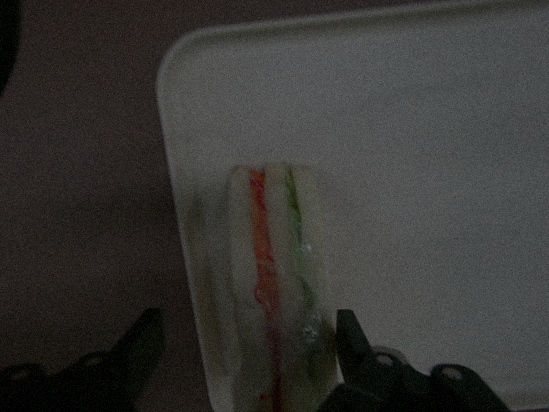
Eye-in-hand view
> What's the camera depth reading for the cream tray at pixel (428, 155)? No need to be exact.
It's roughly 8 inches from the lens.
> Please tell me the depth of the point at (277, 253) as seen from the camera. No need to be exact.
The depth is 6 inches.
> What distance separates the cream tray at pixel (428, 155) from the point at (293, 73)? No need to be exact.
~4 inches
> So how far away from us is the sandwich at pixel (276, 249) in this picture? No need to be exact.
About 6 inches.
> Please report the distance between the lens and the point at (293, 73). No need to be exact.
Somewhere near 8 inches.
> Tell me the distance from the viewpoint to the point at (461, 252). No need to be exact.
Depth: 9 inches.
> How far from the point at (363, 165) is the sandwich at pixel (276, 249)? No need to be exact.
Estimated: 4 inches.
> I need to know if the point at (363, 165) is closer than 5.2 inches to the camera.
No.
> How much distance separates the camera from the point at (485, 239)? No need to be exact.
The point at (485, 239) sits about 9 inches away.
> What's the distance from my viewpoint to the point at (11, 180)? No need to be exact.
It's roughly 8 inches from the lens.
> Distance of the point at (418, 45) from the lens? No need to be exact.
That's 8 inches.
